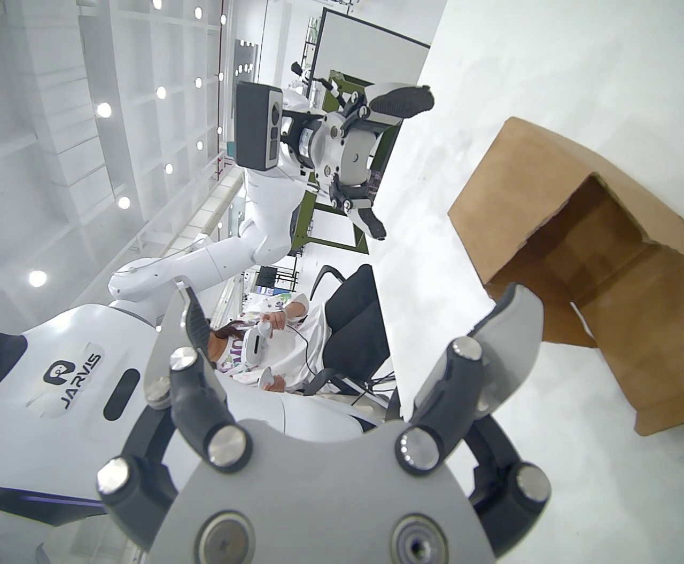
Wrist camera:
- which one is more distant the spot at pixel (476, 434) or the spot at pixel (82, 295)
Tell me briefly.
- The spot at pixel (82, 295) sits farther back.
- the depth at the spot at pixel (355, 294)? Tell me briefly.
- Looks like 35.7 inches.
- Need depth of the spot at pixel (245, 32) from the camera. Tell me briefly.
- I'd estimate 199.0 inches.
- What is the distance between the spot at pixel (355, 294) and the spot at pixel (117, 140), measured point to point? Tell me briefly.
- About 207.0 inches, straight-line.
- how far away is the spot at pixel (498, 248) from the camera in this shot
Tell me briefly.
- I'd estimate 6.1 inches.
- Depth of the spot at pixel (117, 140) from the viewer? Tell me briefly.
- Estimated at 156.4 inches.
- Give the 3D distance separating the spot at pixel (476, 434) and the spot at pixel (498, 248). Tell me briefly.
- Straight line: 4.5 inches.
